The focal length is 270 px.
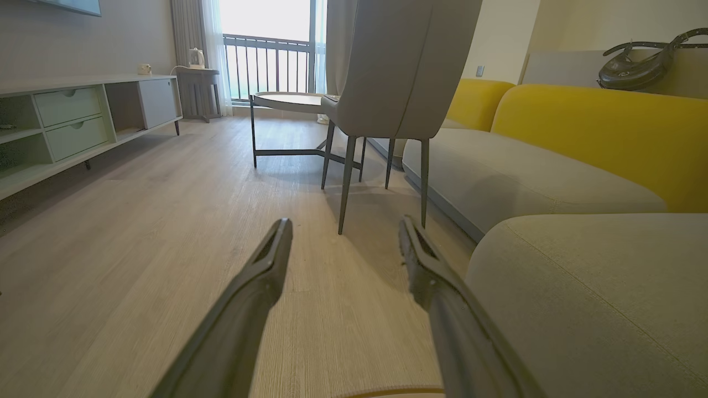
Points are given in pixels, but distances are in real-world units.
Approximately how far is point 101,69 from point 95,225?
1.490 metres

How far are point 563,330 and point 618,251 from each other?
18.6 cm

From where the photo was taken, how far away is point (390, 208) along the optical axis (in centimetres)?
140.1

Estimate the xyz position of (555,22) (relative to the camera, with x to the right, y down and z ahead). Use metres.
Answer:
(1.558, -1.283, 2.008)

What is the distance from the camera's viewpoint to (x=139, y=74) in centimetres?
191.8

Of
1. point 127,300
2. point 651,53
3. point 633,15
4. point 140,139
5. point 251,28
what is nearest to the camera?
point 127,300

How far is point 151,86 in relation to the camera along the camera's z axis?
1885 millimetres

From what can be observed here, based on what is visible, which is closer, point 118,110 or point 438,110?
point 438,110

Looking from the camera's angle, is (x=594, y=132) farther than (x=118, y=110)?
No

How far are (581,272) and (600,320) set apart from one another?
84mm

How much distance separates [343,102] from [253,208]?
685 mm

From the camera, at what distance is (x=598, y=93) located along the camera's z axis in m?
1.283

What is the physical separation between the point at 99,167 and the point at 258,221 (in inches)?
50.58

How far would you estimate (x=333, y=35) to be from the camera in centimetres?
312.7

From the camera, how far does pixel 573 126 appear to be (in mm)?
1338

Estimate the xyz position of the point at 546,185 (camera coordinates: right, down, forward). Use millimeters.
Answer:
(617, -14, 851)

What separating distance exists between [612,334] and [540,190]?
1.816ft

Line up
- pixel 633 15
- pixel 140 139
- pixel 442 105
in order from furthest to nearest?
pixel 140 139 → pixel 633 15 → pixel 442 105

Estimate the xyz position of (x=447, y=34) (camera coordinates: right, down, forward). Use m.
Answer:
(0.304, -0.497, 0.856)

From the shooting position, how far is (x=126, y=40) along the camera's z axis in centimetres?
216.3

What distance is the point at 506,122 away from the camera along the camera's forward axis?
5.832 ft

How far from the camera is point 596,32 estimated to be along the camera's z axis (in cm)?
185.5

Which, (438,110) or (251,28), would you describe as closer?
(438,110)
